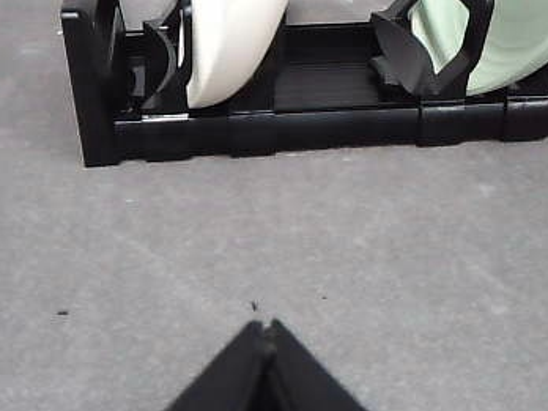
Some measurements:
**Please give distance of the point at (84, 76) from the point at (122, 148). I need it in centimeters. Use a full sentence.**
The direct distance between the point at (84, 76) and the point at (122, 148) works out to 4.4 cm.

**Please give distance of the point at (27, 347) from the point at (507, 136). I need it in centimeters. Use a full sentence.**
The direct distance between the point at (27, 347) and the point at (507, 136) works out to 25.5 cm.

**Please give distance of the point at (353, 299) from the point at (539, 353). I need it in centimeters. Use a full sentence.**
The direct distance between the point at (353, 299) and the point at (539, 353) works out to 7.0 cm.

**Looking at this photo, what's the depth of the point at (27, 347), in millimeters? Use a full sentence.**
The depth of the point at (27, 347) is 257 mm.

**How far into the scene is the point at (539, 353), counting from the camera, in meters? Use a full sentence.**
Measured from the camera, the point at (539, 353) is 0.262 m away.

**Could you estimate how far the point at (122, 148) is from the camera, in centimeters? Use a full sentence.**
In camera coordinates, the point at (122, 148) has a depth of 34.9 cm.

